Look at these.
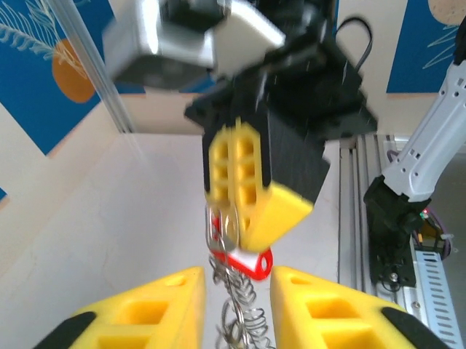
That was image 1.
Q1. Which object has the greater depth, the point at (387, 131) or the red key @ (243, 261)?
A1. The farther one is the point at (387, 131).

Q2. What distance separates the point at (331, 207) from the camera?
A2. Depth: 24.6 inches.

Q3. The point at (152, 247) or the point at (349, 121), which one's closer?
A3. Closer: the point at (349, 121)

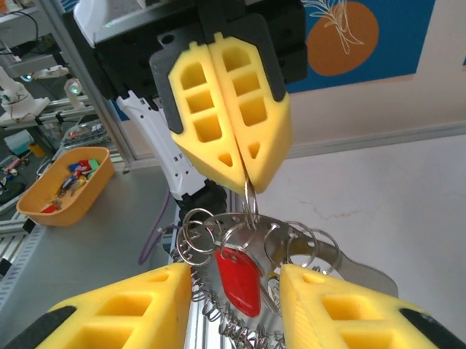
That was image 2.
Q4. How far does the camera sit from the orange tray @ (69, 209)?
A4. Close to 26.2 inches.

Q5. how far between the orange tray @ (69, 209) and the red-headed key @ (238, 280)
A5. Close to 26.1 inches.

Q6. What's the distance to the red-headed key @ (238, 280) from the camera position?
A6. I'd say 4.9 inches.

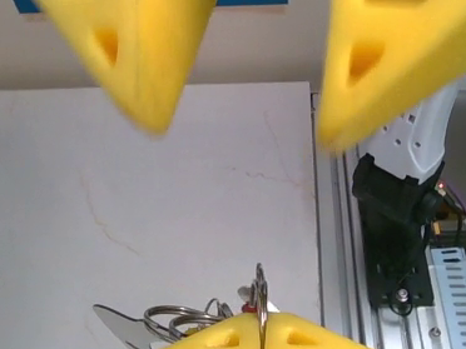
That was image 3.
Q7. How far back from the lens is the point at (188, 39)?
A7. 4.3 inches, roughly.

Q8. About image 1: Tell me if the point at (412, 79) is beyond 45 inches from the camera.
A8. no

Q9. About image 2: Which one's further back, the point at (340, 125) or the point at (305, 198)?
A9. The point at (340, 125) is farther.

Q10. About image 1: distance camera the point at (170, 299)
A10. The camera is 2.8 inches from the point at (170, 299).

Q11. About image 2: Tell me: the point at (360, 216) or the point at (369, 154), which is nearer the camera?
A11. The point at (360, 216).

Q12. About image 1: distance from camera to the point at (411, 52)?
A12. Depth: 23.5 inches.

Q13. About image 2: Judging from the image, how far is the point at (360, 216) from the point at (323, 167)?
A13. My estimate is 6.5 inches.

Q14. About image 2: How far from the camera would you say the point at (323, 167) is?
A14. 27.6 inches.

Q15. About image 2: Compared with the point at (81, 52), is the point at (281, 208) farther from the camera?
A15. yes

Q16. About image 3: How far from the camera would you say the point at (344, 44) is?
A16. Roughly 2.9 inches from the viewpoint.

